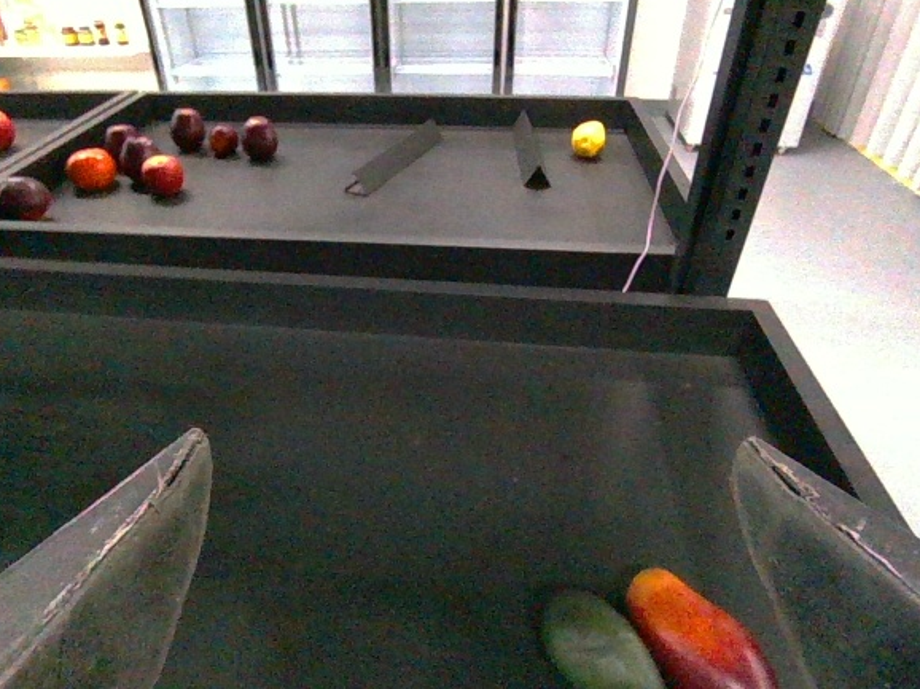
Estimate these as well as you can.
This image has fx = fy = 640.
Prompt: Would moving the gripper 30 cm in its pointing direction leave it still before the orange-red fruit @ (702, 650)?
Response: No

Prompt: I'm aiming for the orange-red fruit @ (702, 650): left or right from here?
Response: Right

Prompt: vertical offset, wrist-cam image, gripper line to the orange-red fruit @ (702, 650)
Give it in centimetres. A rough figure will do.
Response: Down 36 cm

